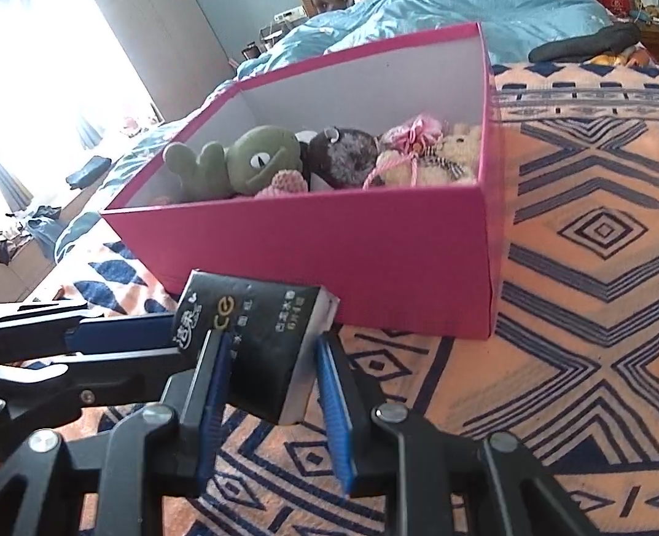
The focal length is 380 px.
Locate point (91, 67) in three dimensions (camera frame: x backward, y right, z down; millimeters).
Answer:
(-1940, -1591, -1380)

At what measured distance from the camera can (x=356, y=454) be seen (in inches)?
2.86

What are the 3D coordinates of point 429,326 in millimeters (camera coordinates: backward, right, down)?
(-211, 58, 34)

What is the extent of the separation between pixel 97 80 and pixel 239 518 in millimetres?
2784

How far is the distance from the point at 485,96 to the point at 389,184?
0.11 metres

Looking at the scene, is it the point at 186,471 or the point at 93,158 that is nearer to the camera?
the point at 186,471

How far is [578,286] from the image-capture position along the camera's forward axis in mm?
194

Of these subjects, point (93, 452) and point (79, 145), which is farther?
point (79, 145)

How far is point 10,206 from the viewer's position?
1698mm

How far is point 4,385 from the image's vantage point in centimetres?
7.9

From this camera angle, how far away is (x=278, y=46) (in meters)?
1.59

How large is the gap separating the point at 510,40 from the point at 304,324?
1.11m

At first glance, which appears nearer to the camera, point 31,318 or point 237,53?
point 31,318

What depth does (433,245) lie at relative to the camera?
0.16 metres

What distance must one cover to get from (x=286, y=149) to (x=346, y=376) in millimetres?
237

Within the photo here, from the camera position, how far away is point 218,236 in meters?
0.22

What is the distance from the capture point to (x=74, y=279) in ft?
1.44

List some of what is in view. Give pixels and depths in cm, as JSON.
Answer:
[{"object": "pack", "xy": [270, 338], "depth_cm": 12.0}, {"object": "pink box", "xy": [347, 255], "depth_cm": 18.8}]
